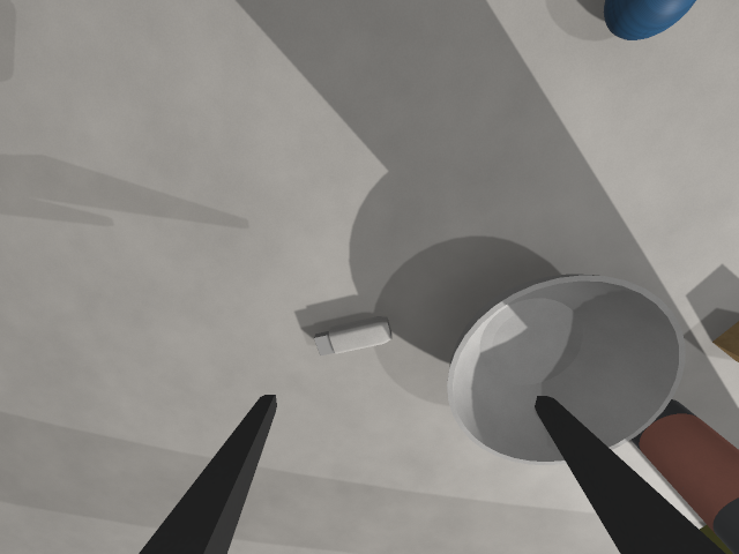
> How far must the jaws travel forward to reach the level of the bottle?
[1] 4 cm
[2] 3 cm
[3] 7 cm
3
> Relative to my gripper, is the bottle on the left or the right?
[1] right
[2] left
1
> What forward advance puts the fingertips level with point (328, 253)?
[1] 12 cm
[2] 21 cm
1
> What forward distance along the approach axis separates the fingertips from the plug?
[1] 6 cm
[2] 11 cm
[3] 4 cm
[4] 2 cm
2
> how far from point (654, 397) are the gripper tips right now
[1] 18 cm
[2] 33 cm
1
